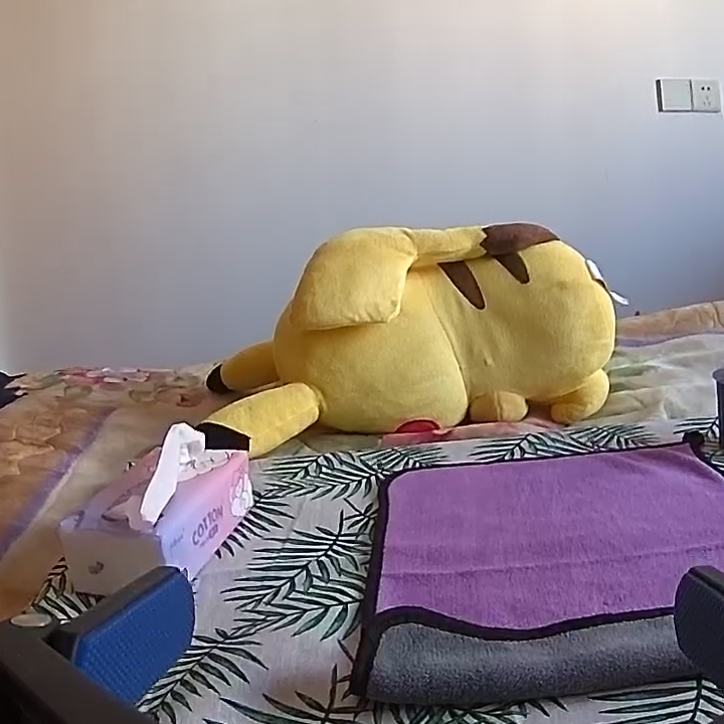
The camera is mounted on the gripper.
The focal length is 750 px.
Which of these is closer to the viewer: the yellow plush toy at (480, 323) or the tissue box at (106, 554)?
The tissue box
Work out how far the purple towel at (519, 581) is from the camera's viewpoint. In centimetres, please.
46.1 centimetres
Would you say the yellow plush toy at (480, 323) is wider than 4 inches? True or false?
True
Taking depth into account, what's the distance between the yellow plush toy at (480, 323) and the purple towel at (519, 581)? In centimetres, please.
39.3 centimetres
